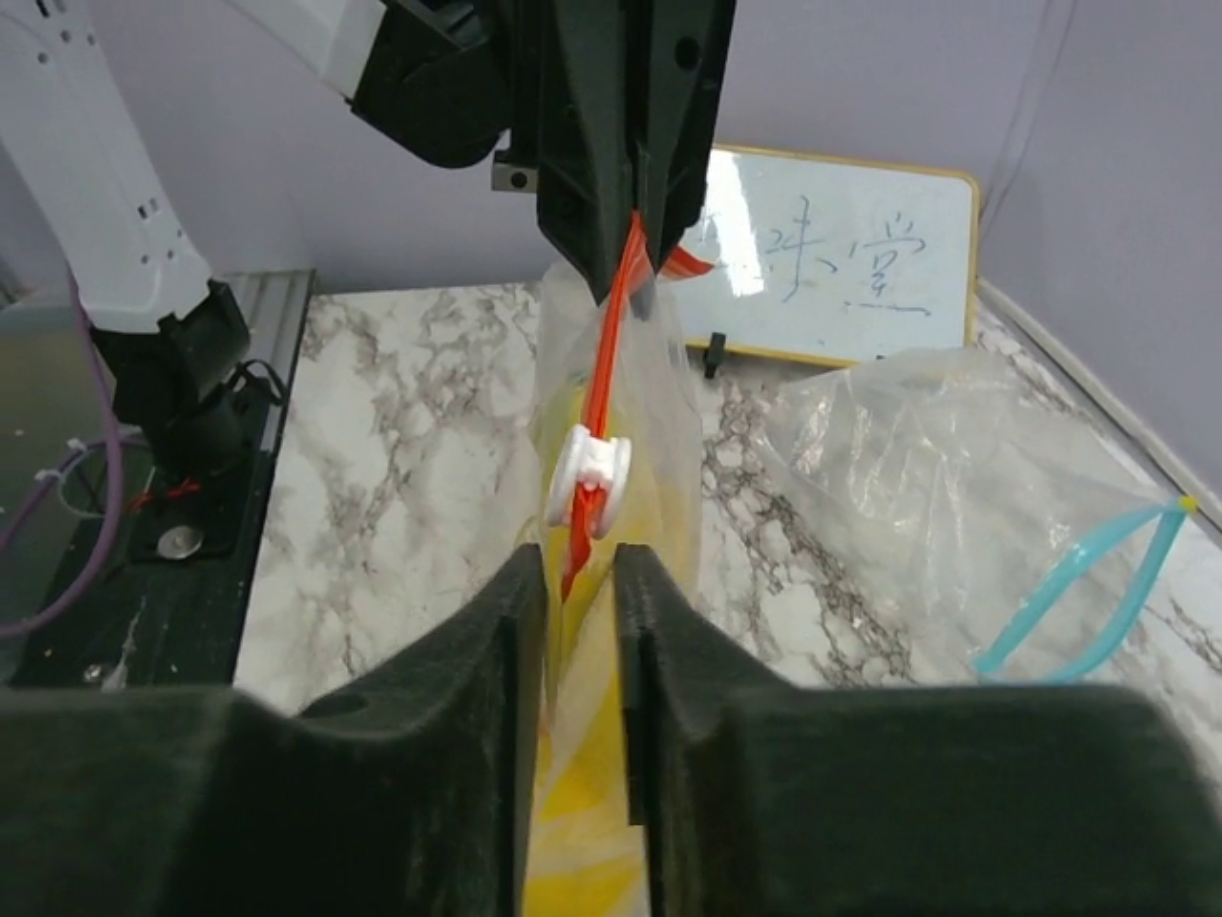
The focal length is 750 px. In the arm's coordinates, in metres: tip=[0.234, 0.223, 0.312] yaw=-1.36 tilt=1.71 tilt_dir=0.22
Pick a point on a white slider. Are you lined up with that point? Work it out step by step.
White slider: pixel (592, 463)
Spot straight below the gripper: (580, 554)
Gap right in the image ~ 0.002 m
Gap up in the image ~ 0.005 m
Image right, in the arm's axes = (cos(yaw), sin(yaw)) = (cos(-1.36), sin(-1.36)) = (0.209, -0.978)
Image up, in the arm's axes = (-sin(yaw), cos(yaw)) = (0.978, 0.209)
Move = gap right * image right + gap up * image up = 0.002 * (0.209, -0.978) + 0.005 * (0.978, 0.209) = (0.005, -0.001) m
Goal = tip + move = (0.234, 0.223) + (0.005, -0.001) = (0.239, 0.222) m
Distance to move = sqrt(0.005**2 + (-0.001)**2) = 0.005 m
Lined up (within 0.02 m)? 0.005 < 0.02, so yes
